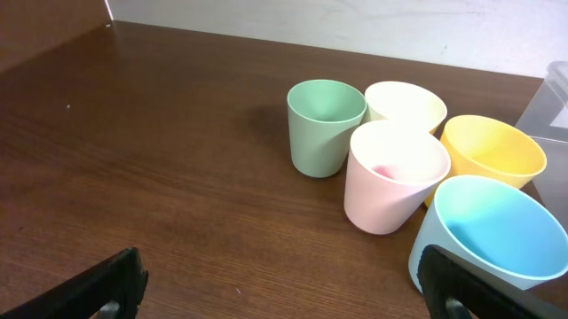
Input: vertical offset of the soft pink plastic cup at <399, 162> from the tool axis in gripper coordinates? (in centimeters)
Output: The TCP, moving up or down in gripper coordinates to center on the soft pink plastic cup at <399, 162>, needs to go 4.8 cm down.
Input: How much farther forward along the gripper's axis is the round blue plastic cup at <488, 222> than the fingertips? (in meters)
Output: Around 0.106 m to go.
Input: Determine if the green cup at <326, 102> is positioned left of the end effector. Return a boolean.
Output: False
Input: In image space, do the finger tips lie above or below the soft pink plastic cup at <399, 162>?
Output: In the image, the finger tips are below the soft pink plastic cup at <399, 162>.
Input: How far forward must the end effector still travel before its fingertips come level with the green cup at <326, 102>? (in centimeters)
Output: I'd say 23.6 cm.
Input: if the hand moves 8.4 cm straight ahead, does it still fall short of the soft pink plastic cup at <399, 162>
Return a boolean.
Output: True
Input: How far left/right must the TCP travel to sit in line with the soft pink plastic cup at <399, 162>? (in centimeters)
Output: Around 10.8 cm right.
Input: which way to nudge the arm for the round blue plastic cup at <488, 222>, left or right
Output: For the round blue plastic cup at <488, 222>, it's right.
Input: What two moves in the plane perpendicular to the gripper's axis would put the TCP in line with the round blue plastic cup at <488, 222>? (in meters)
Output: In the gripper frame, pointing the fingers straight at the round blue plastic cup at <488, 222> calls for a shift of 0.157 m right and 0.068 m down.
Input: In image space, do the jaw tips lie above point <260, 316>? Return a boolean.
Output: True.
